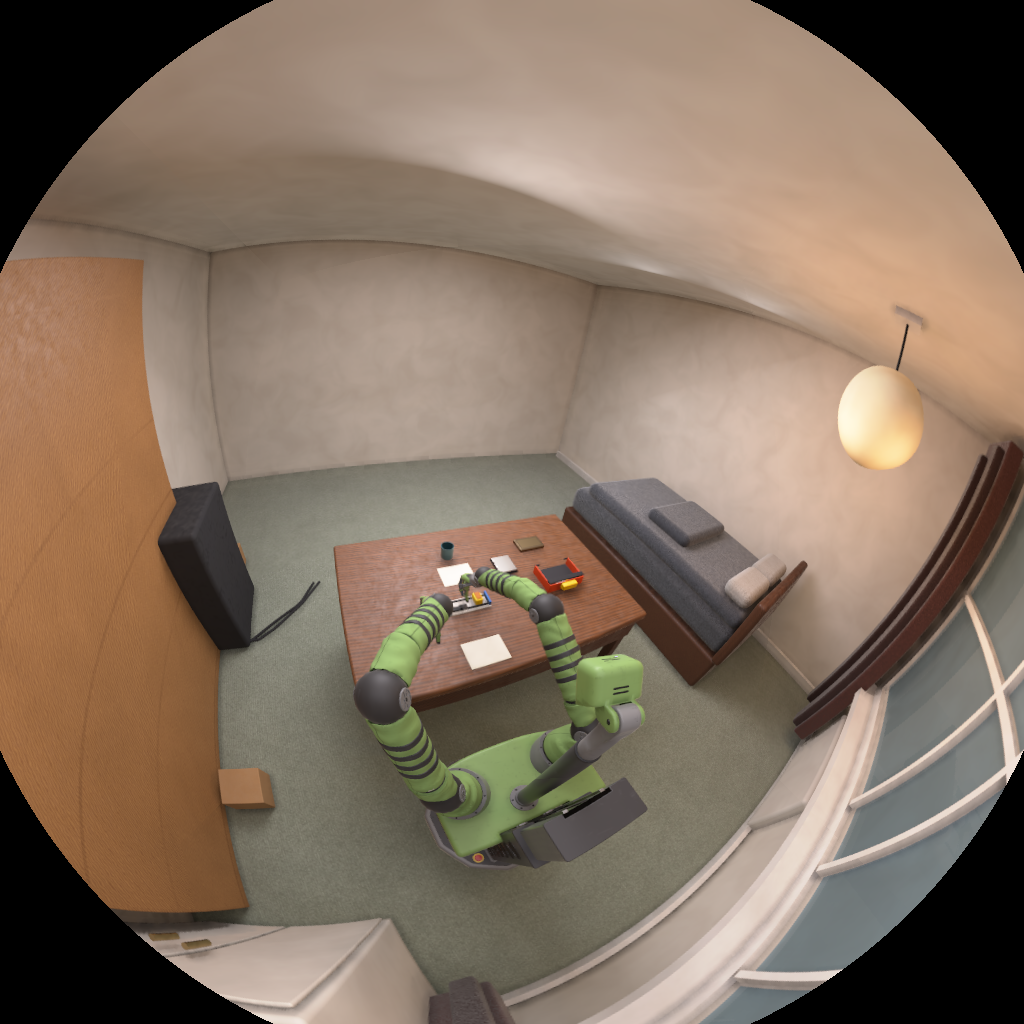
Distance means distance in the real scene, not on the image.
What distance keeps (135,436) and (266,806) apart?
1.937 meters

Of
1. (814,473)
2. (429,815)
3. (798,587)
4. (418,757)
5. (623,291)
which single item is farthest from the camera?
(623,291)

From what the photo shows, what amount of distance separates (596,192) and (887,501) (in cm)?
290.3

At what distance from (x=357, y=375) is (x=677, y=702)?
4346mm

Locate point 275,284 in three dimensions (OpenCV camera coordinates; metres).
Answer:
(-2.400, -2.309, 2.314)

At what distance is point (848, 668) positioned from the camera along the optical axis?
144.1cm

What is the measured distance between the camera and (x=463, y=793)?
0.641 m

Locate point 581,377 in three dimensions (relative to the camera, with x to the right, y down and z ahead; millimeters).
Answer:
(1005, -1945, 4596)

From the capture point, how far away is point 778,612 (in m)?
2.444

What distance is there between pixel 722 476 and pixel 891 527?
1.780 meters

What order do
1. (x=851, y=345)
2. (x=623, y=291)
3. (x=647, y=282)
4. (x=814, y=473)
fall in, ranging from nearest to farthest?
1. (x=851, y=345)
2. (x=814, y=473)
3. (x=647, y=282)
4. (x=623, y=291)

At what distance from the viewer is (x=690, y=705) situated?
1969 mm

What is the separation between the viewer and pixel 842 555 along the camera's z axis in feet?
6.132

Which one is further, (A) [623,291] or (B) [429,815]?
(A) [623,291]

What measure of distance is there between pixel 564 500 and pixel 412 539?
2587 millimetres

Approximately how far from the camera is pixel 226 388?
8.596 feet

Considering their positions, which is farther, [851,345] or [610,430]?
[610,430]

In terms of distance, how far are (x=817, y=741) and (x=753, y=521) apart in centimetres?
206.0

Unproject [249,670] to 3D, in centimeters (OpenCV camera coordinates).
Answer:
(-170.8, 103.1, 158.2)

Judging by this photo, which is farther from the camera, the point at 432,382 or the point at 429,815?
the point at 432,382

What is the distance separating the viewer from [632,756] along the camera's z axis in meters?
1.637

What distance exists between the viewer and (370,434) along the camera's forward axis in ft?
12.551

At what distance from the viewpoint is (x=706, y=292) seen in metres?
2.251
